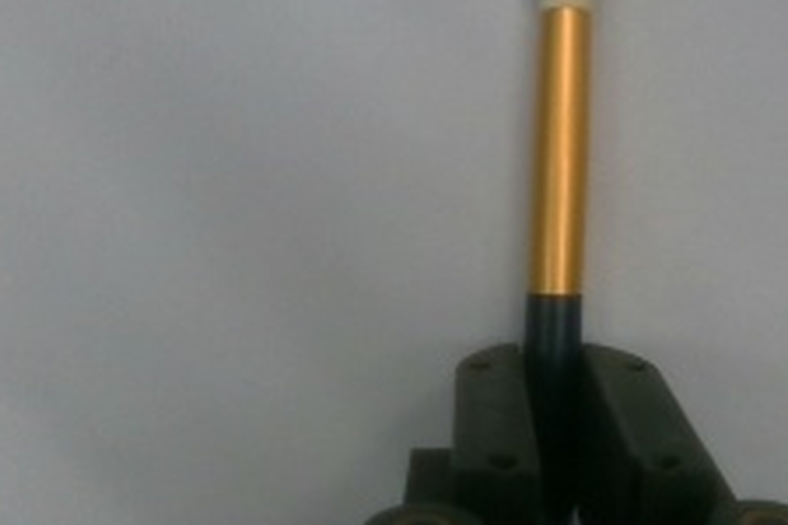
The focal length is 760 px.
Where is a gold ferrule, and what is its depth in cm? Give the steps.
Pixel: (558, 190)
Edges: (555, 293), (567, 9)
Apparent size = √((567 − 555)² + (293 − 9)²) = 284 px
True size ≈ 3.7 cm
Depth = focal length × true size / apparent size = 760 × 3.7 / 284 = 9.9 cm
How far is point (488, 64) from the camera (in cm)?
10.5
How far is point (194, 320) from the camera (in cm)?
11.3
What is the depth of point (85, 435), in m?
0.118
